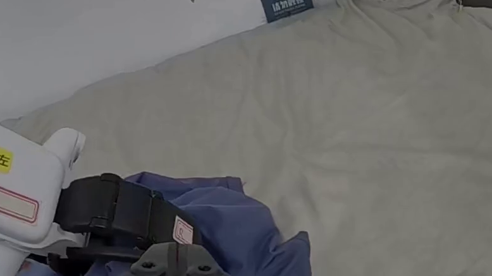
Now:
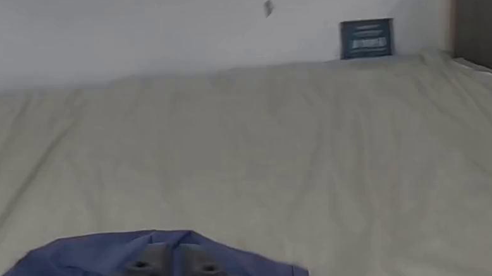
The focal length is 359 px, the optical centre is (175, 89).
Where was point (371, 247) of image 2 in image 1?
[288, 150]
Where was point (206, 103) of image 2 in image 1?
[151, 88]
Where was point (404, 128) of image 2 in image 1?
[316, 61]
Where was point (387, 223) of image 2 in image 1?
[301, 130]
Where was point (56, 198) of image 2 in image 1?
hidden
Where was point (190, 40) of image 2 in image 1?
[129, 41]
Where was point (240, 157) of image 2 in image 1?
[181, 118]
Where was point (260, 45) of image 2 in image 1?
[192, 30]
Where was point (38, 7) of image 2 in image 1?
out of view
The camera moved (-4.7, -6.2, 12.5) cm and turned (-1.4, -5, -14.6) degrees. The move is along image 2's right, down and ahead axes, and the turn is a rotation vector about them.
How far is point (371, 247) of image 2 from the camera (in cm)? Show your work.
Same point in image 1: (288, 150)
Lens distortion: too large to triangulate
Depth ≈ 34.0 cm
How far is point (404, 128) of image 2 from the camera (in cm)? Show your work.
Same point in image 1: (316, 61)
Lens distortion: too large to triangulate
Depth ≈ 56.0 cm
